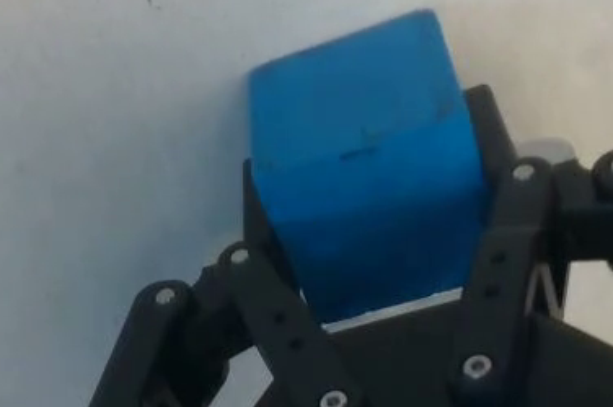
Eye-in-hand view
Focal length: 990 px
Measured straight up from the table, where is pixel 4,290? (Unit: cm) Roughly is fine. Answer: It's 0 cm up.
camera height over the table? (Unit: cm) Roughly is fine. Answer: The camera is at 23 cm.
